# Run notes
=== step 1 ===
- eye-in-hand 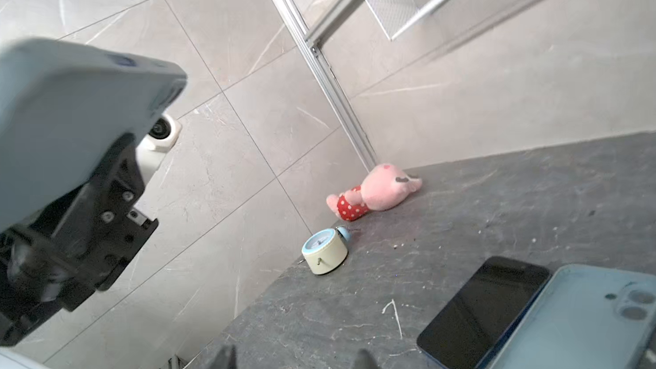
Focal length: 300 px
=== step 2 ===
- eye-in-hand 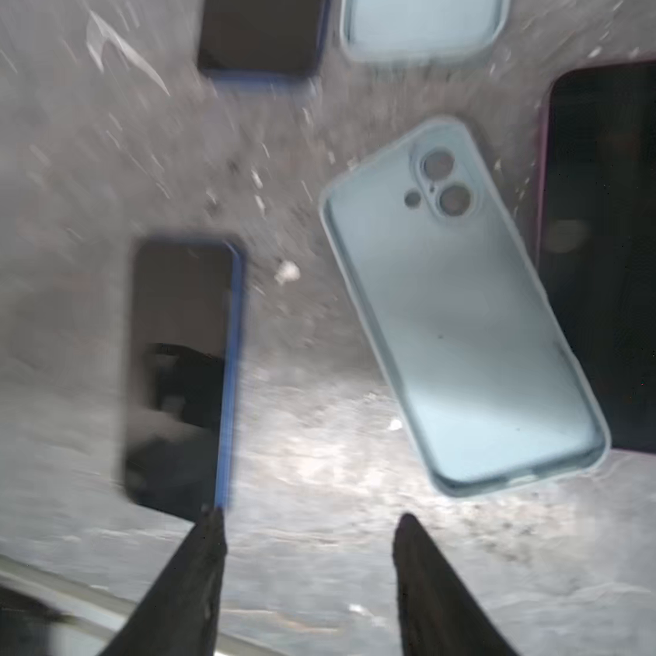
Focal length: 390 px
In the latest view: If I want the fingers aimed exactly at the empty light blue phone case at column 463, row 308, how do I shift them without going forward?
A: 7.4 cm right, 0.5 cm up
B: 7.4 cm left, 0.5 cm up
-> A: 7.4 cm right, 0.5 cm up
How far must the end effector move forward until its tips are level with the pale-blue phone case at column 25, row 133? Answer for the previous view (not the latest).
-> 1.7 cm
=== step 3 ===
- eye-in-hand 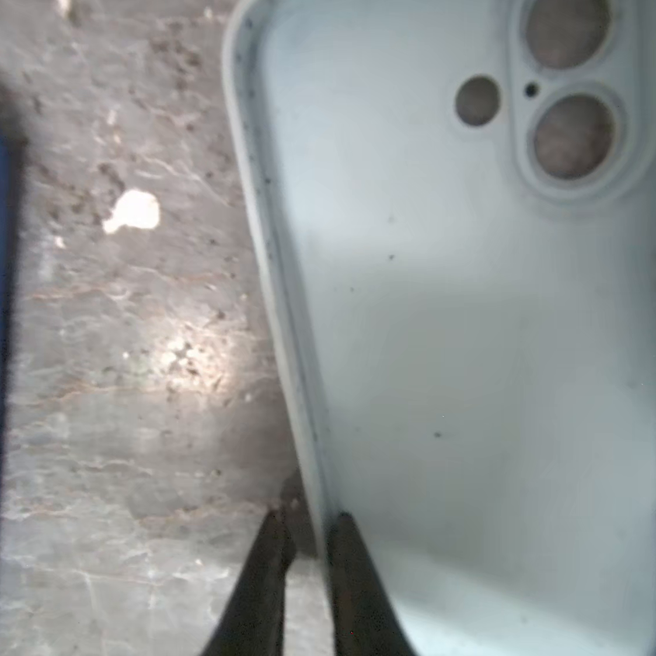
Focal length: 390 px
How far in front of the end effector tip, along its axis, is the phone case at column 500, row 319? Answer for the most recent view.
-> 0.7 cm
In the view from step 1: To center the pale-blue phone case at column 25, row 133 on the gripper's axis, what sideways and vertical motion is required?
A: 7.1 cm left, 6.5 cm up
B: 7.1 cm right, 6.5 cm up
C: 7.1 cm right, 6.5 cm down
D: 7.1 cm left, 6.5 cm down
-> A: 7.1 cm left, 6.5 cm up
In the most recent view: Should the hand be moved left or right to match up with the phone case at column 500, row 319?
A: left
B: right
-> B: right
